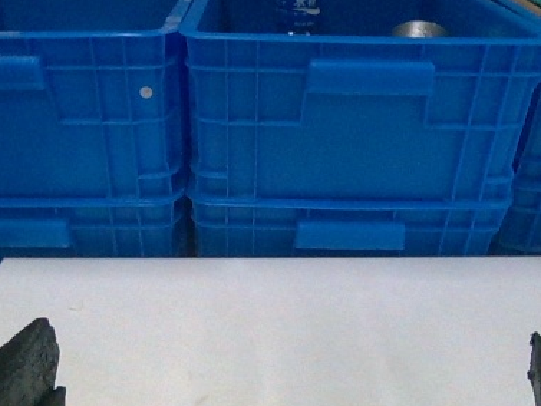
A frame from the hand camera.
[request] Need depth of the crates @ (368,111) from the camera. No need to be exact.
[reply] around 51 centimetres
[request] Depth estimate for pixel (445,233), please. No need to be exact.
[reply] around 58 centimetres
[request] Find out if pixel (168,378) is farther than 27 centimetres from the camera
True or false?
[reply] true
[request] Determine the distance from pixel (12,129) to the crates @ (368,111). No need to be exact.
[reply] around 31 centimetres
